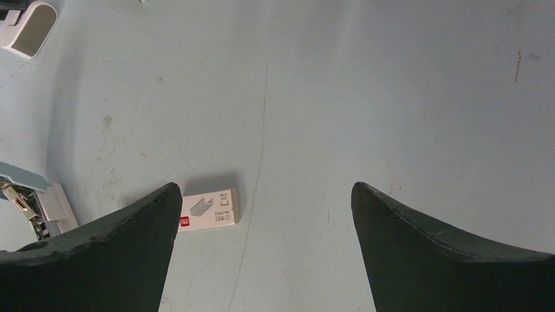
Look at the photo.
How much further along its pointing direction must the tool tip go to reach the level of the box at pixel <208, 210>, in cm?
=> 5.2 centimeters.
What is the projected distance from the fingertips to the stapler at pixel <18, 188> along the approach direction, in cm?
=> 7.6 centimeters.
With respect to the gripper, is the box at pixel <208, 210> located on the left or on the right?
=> Left.
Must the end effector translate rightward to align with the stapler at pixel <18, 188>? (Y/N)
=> N.
